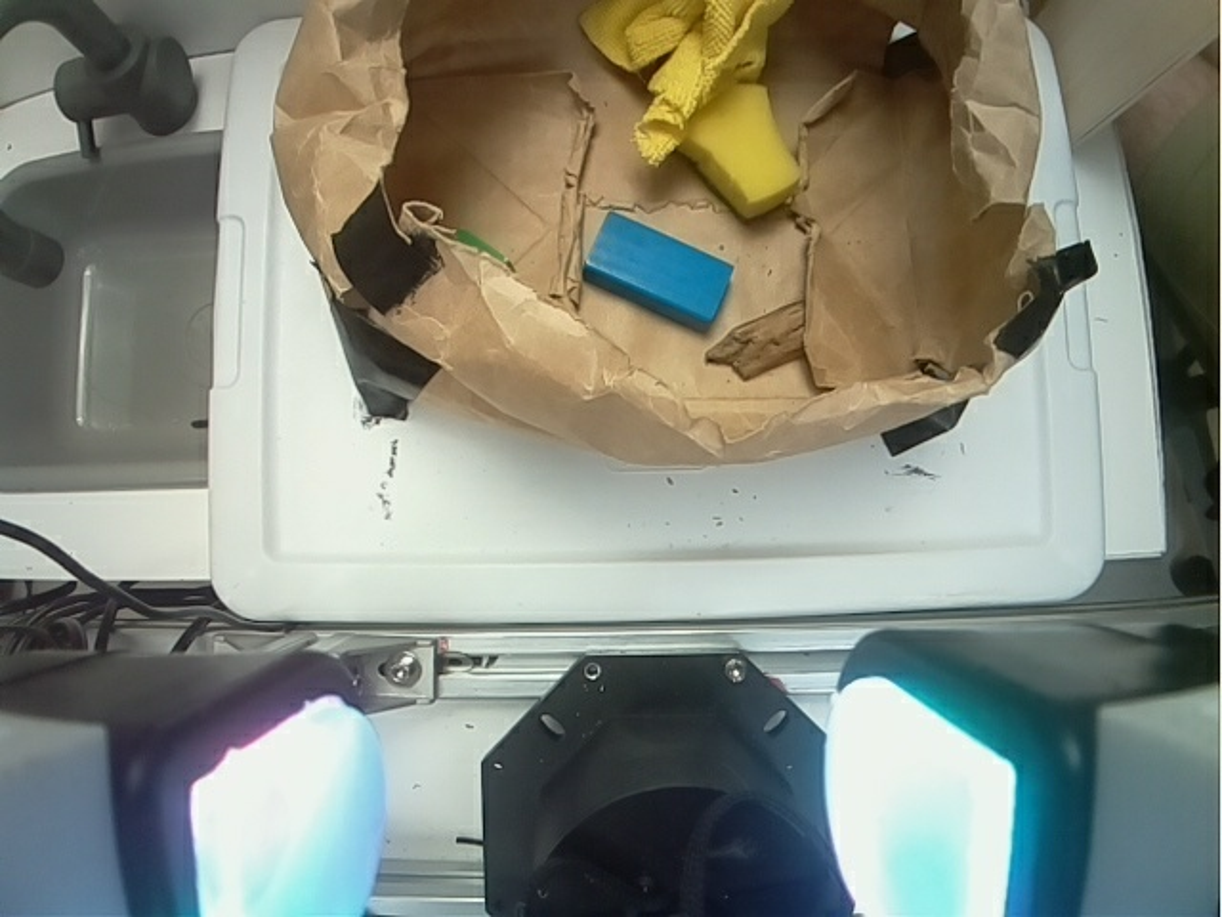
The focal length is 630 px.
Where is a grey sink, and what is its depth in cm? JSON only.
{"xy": [96, 325], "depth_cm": 38.8}
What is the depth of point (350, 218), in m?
0.17
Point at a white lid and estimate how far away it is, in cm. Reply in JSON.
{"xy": [650, 526], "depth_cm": 28.0}
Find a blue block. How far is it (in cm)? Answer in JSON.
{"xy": [659, 268], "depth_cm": 27.0}
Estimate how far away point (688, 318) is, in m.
0.27
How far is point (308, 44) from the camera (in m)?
0.19
